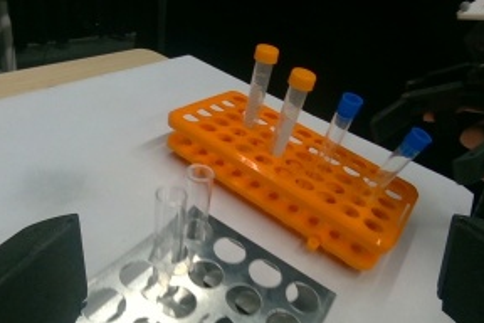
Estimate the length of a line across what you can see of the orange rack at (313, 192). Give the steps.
True size ≈ 23.9 cm
Edges: (170, 113), (398, 236)
Size in the image = √((398 - 170)² + (236 - 113)²) = 259 px
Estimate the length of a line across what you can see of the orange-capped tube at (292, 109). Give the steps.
True size ≈ 8.2 cm
Edges: (277, 156), (305, 70)
Size in the image = √((305 - 277)² + (156 - 70)²) = 90 px
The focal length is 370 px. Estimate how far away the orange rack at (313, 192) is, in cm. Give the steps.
Depth = focal length · true size / size in the image = 370 · 23.9 / 259 = 34.1 cm
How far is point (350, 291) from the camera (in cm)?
30.6
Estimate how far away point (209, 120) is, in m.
0.374
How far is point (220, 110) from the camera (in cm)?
42.4
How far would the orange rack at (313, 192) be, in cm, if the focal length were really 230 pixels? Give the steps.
Depth = focal length · true size / size in the image = 230 · 23.9 / 259 = 21.2 cm
